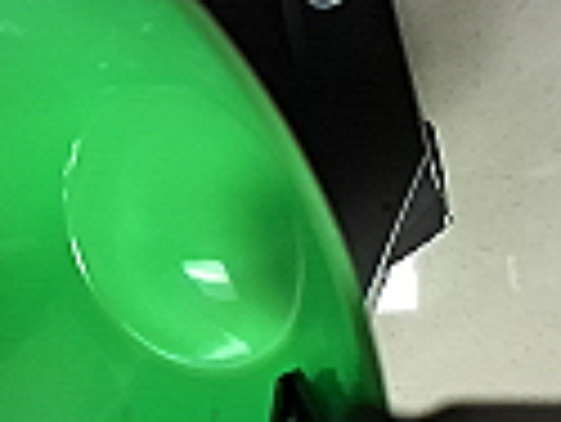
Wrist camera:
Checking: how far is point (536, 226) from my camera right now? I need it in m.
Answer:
0.662 metres.
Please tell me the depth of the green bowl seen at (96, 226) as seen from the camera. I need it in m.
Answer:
0.163 metres.
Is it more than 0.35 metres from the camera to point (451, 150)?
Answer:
Yes.
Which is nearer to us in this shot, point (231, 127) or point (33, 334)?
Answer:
Point (231, 127).
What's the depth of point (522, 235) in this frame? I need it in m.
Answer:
0.667 metres.
